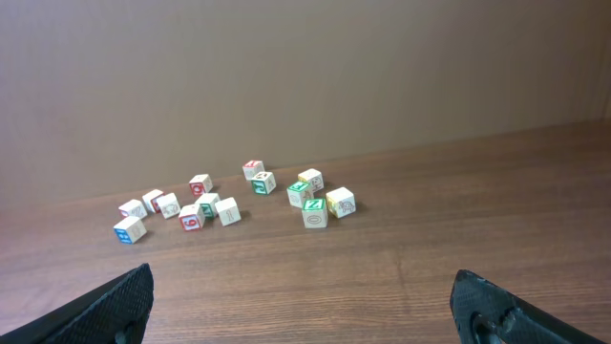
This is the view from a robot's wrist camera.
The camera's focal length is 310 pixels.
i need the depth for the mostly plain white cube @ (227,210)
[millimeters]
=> 477mm.
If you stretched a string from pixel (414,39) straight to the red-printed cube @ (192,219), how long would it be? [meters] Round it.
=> 0.47m.
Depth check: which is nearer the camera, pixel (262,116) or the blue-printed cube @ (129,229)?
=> The blue-printed cube @ (129,229).
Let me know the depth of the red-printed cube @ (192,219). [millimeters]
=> 486mm.
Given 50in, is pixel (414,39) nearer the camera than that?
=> Yes.
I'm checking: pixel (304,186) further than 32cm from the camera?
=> Yes.
